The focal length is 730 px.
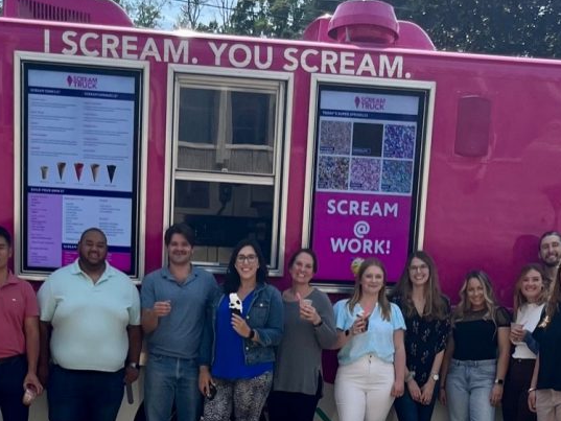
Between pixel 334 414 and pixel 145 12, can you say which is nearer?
pixel 334 414

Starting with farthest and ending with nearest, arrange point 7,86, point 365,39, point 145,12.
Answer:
point 145,12
point 365,39
point 7,86

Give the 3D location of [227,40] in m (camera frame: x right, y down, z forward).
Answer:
(-0.36, -1.13, 4.89)

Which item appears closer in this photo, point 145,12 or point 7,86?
point 7,86

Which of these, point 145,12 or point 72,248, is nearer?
point 72,248

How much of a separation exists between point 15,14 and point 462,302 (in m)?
3.76

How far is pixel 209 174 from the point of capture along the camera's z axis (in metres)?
4.89

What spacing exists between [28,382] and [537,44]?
23605 millimetres

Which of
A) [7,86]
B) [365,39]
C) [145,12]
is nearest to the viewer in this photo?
[7,86]

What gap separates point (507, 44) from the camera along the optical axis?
25.2 meters

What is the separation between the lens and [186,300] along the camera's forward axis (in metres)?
4.69

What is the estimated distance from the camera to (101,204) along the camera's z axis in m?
4.74

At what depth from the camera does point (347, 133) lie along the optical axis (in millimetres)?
5086

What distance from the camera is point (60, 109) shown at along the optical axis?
469 cm

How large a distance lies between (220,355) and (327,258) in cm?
100

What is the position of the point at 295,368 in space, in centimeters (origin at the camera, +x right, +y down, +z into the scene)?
(9, 103, 476)

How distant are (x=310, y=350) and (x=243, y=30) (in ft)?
122

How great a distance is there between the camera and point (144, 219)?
15.7 ft

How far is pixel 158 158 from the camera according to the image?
4.79 meters

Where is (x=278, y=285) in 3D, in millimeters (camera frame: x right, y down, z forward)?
(-18, 512, 4990)

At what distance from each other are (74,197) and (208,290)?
42.0 inches

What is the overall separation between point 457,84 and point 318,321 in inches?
76.5

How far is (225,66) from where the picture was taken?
16.0ft
